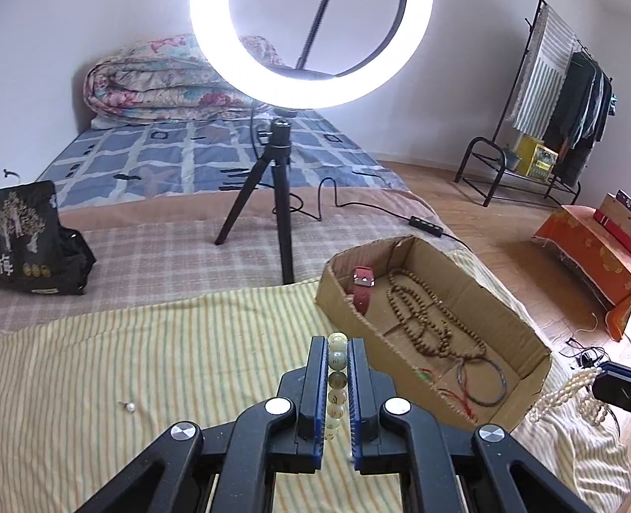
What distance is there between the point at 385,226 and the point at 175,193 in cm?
41.1

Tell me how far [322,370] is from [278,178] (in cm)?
29.0

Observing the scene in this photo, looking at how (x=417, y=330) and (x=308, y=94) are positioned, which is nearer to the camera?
(x=308, y=94)

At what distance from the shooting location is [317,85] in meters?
0.287

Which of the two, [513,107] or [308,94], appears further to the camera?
[513,107]

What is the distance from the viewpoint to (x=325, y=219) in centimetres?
53.4

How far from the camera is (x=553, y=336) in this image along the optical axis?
876 millimetres

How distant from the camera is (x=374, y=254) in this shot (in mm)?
393

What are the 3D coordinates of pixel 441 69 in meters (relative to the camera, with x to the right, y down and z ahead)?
(0.780, -1.207, 1.569)

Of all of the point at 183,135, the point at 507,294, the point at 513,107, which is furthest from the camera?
the point at 513,107

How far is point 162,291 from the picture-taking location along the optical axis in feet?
1.113

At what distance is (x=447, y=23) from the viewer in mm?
1337

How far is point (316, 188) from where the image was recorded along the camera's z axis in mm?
625

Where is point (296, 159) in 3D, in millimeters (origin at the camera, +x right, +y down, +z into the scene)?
(-53, -258, 786)

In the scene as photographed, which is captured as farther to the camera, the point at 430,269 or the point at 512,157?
the point at 512,157

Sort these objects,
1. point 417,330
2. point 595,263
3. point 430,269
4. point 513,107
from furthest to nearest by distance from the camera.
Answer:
point 513,107
point 595,263
point 430,269
point 417,330

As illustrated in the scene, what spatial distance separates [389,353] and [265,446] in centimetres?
21.9

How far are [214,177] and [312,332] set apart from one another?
1.495 ft

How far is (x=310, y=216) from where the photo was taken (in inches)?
20.96

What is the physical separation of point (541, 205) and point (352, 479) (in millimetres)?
2857

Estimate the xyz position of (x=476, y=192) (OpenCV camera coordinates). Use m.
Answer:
(1.105, -0.452, 1.870)

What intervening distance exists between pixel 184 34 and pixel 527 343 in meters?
1.281

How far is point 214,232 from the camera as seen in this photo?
450 millimetres
